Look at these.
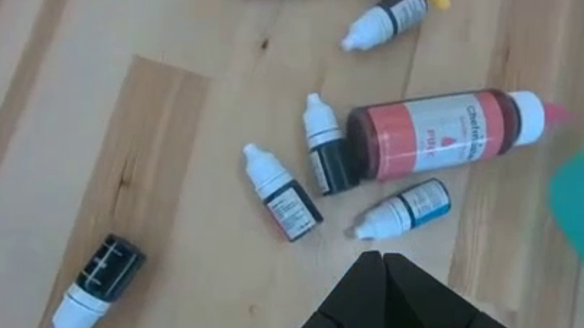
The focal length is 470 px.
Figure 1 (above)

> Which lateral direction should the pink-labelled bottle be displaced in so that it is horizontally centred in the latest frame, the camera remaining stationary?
left
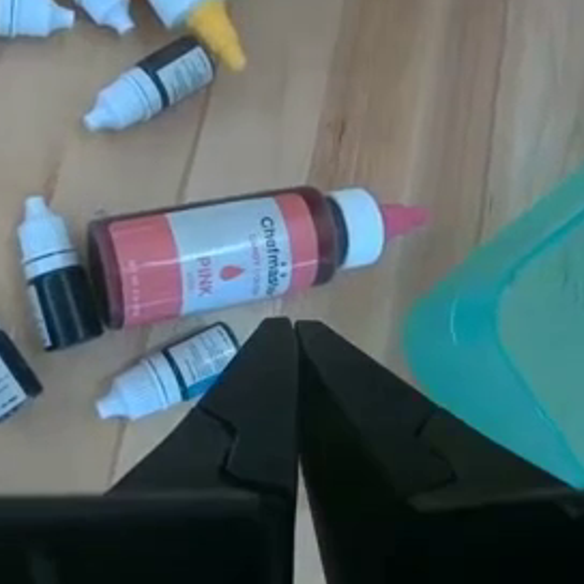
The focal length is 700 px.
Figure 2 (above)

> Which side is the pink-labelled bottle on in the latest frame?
left
